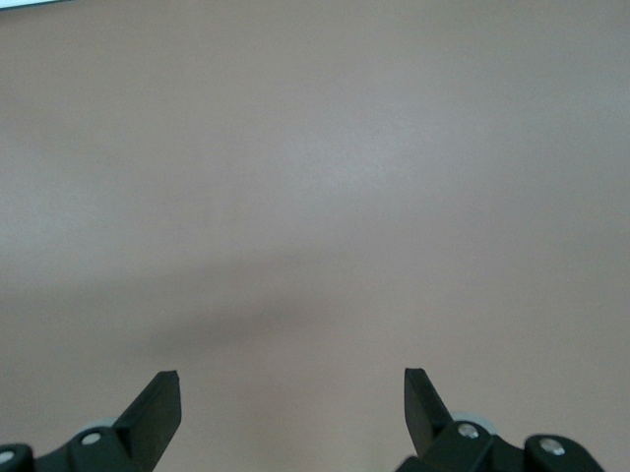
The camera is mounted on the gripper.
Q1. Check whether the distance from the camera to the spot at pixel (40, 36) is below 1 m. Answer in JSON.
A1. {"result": true}

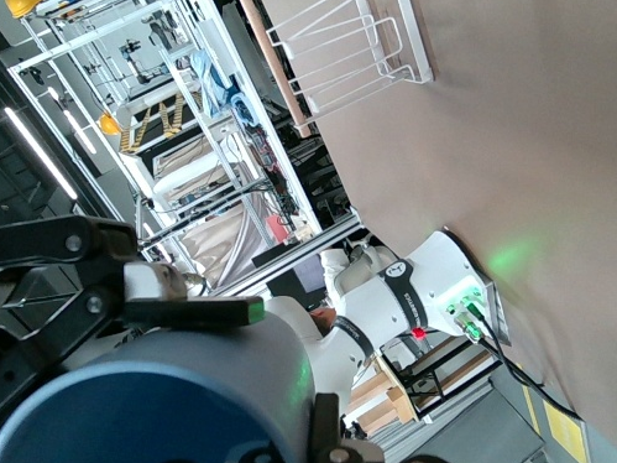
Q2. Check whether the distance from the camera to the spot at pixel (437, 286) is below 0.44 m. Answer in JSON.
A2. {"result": false}

